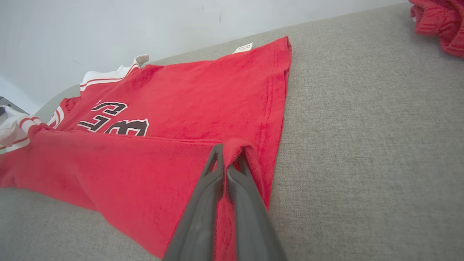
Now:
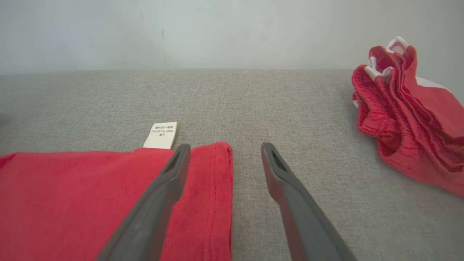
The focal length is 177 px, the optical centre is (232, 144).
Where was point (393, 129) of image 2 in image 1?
[453, 18]
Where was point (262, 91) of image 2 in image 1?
[315, 31]
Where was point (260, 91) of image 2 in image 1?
[312, 32]
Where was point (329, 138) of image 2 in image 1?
[386, 47]
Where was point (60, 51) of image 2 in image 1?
[147, 52]
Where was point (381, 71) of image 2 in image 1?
out of view
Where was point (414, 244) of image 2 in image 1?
out of view
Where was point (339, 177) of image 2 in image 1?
[398, 70]
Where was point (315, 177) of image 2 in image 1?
[372, 74]
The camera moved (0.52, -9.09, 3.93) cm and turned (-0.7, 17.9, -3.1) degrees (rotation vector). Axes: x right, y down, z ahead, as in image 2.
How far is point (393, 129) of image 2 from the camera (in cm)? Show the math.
In image 1: (453, 18)
Lens distortion: too large to triangulate
Estimated depth ≈ 15.3 cm
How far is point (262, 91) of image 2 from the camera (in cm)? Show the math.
In image 1: (315, 31)
Lens distortion: small
With the camera's turn undone = (315, 31) rotated by (0.7, -17.9, 3.1) degrees = (260, 41)
Shift in y = 41 - 91 = -50 px
Pixels from centre = 41 - 144 = -103 px
Depth = (focal length · move down - pixels from centre · move ahead) / shift = (177 · (-9.09) - (-103) · 3.93) / (-50) = (-1608.93 - (-404.79)) / (-50) = -1204.14 / (-50) = 24.1 cm
